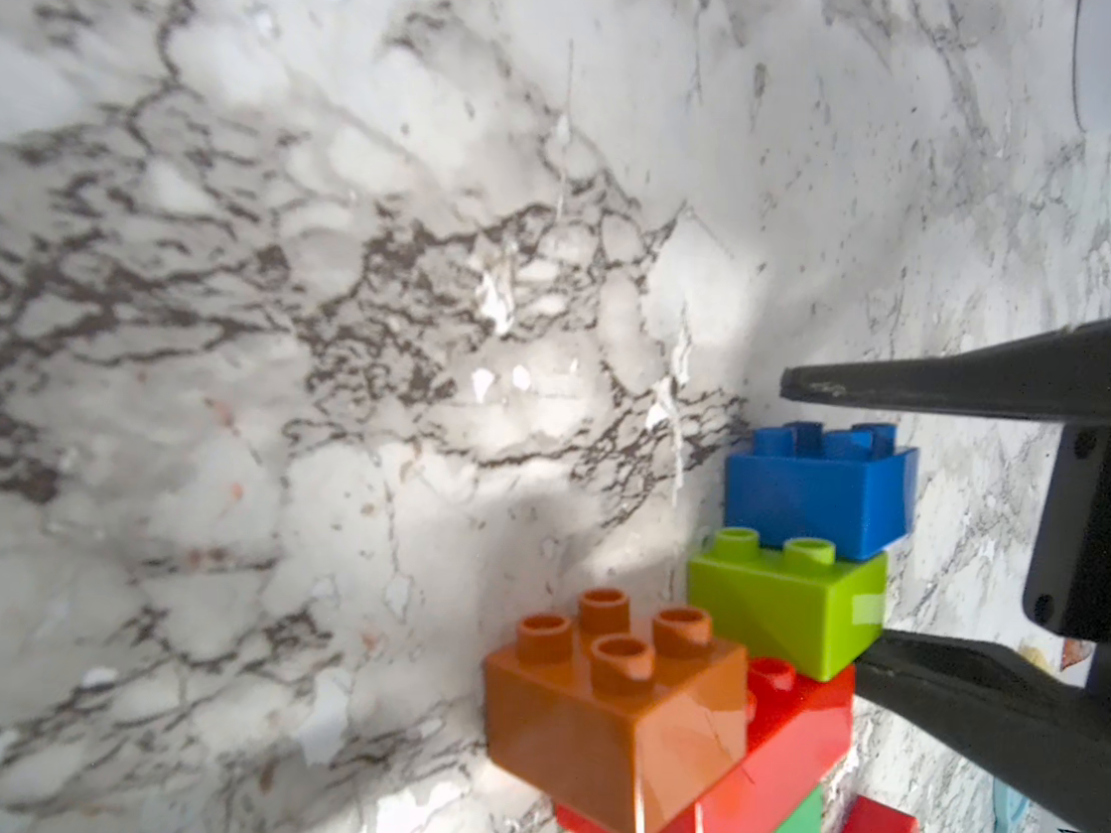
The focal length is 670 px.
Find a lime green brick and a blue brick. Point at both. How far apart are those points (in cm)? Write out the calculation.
Lime green brick: pixel (796, 603), depth ≈ 13.7 cm
Blue brick: pixel (816, 483), depth ≈ 14.5 cm
Gap across the image ≈ 2.5 cm
Depth gap = 14.5 - 13.7 = 0.8 cm
Distance = √(gap across the image² + depth gap²) = √(2.5² + 0.8²) = 2.6 cm
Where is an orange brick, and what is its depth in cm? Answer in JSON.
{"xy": [618, 718], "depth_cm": 9.4}
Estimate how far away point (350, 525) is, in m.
0.098
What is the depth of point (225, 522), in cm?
8.7
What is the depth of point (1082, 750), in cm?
12.0
